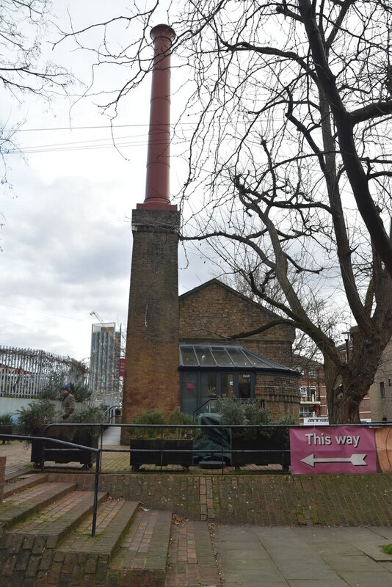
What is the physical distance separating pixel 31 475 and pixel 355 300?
5930 mm

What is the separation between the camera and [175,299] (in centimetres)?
1672

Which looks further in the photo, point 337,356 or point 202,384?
point 202,384

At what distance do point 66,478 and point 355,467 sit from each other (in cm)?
486

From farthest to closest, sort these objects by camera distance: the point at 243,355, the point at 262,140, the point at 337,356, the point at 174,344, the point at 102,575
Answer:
1. the point at 243,355
2. the point at 174,344
3. the point at 337,356
4. the point at 262,140
5. the point at 102,575

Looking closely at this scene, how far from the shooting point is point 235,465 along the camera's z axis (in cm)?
862

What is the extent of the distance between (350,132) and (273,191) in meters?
1.54

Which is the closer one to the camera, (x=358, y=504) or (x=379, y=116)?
(x=379, y=116)

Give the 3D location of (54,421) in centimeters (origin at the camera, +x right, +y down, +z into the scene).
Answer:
(-267, 242, 936)

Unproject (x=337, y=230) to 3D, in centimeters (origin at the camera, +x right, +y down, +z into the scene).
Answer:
(253, -112, 885)

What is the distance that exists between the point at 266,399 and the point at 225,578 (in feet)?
43.8

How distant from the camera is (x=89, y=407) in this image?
996 cm

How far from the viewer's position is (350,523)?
25.6 feet

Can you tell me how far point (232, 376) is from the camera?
17.8m

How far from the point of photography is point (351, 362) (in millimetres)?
9227

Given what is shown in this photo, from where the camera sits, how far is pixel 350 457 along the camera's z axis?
8.50 meters

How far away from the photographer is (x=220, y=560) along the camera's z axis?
5773mm

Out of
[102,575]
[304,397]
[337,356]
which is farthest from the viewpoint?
[304,397]

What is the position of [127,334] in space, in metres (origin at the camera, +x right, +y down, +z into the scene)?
(-2.27, 1.35, 16.39)

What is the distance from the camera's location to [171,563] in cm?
549

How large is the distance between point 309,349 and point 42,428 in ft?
83.4

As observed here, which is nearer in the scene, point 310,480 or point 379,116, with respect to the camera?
point 379,116

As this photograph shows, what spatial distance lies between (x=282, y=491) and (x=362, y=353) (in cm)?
277
